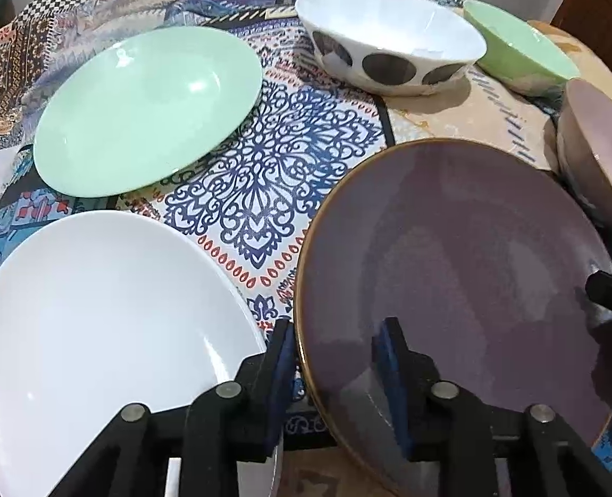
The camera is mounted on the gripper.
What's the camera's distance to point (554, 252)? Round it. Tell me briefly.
Maybe 6 inches.
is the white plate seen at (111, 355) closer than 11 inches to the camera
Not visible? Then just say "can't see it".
Yes.
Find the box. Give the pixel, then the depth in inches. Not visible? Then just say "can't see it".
can't see it
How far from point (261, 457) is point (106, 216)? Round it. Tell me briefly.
Around 6 inches, point to point.
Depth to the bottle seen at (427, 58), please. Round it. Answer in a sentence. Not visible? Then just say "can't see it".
can't see it
